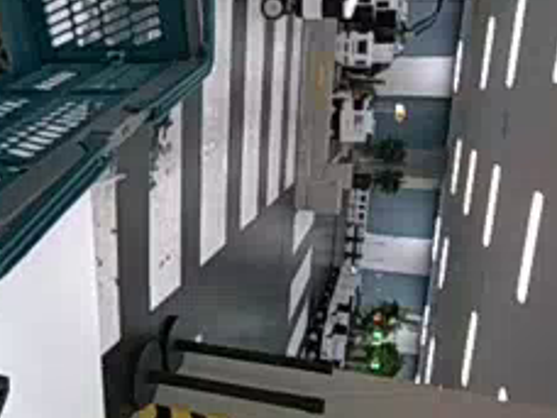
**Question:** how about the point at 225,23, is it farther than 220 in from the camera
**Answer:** nope

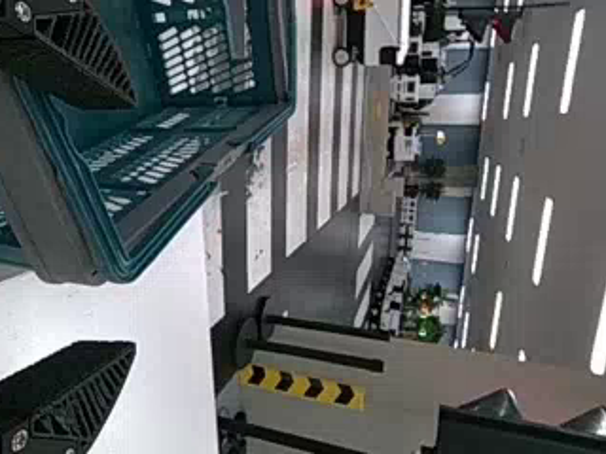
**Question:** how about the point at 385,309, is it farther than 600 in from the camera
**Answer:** nope

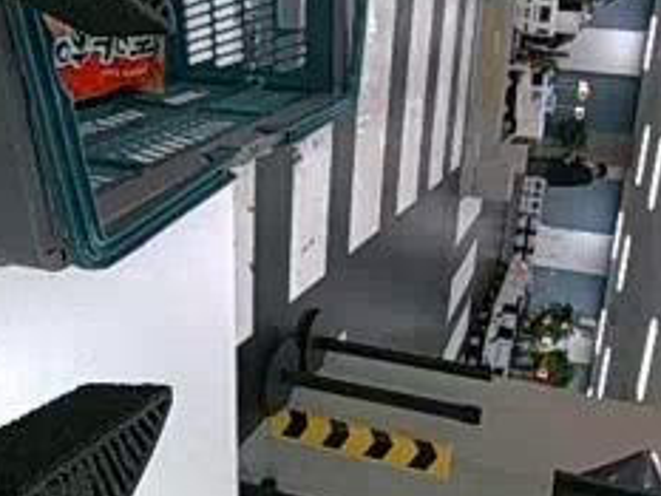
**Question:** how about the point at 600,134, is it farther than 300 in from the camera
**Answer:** yep

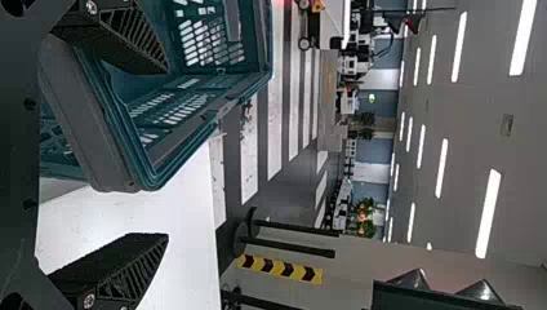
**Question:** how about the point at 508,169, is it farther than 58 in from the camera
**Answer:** yep

